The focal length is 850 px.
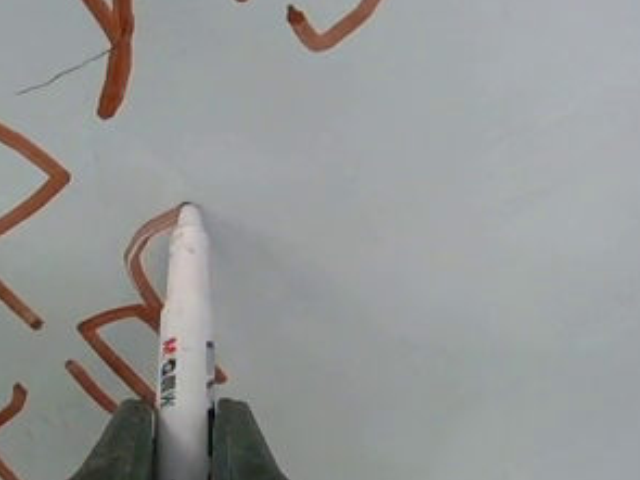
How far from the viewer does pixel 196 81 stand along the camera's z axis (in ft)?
0.52

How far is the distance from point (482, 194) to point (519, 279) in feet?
0.09

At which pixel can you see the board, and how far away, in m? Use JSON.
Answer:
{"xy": [569, 218], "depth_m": 0.204}

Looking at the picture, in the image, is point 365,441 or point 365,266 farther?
point 365,441

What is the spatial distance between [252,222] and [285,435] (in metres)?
0.06

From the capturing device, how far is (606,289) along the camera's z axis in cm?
22.0

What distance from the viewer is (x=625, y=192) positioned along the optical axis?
8.08 inches

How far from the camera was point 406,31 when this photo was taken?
16.9 centimetres

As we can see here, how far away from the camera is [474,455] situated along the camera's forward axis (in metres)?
0.24

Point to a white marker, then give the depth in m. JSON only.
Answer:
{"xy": [187, 326], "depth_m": 0.149}

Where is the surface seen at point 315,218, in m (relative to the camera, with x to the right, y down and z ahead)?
(-0.001, -0.004, 0.183)

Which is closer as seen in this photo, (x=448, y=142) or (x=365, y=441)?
(x=448, y=142)

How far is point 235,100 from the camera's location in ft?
0.54

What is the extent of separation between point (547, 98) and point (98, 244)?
9.8cm

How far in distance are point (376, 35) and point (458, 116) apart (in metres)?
0.03

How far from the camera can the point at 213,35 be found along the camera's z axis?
15.7 centimetres

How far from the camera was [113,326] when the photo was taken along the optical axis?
181 mm

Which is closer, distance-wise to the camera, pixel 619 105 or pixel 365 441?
pixel 619 105

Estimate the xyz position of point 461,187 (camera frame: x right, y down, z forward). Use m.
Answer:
(0.030, -0.011, 0.191)
